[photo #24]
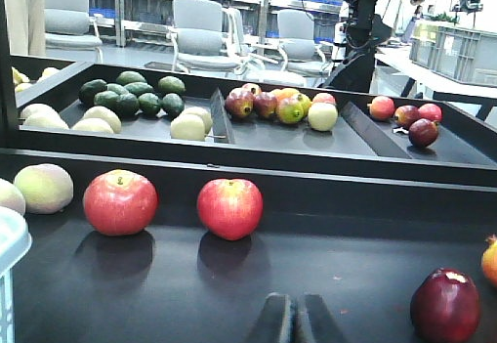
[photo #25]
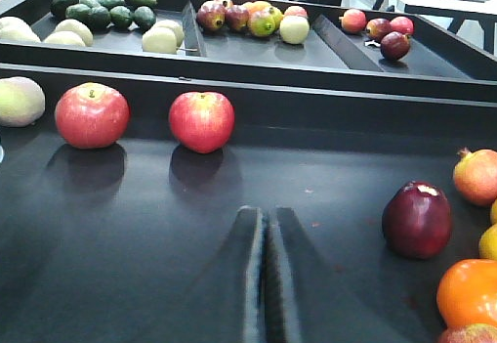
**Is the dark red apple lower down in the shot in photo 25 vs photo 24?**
No.

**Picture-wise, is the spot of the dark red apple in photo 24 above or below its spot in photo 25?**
Below.

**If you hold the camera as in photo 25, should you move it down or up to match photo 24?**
Up.

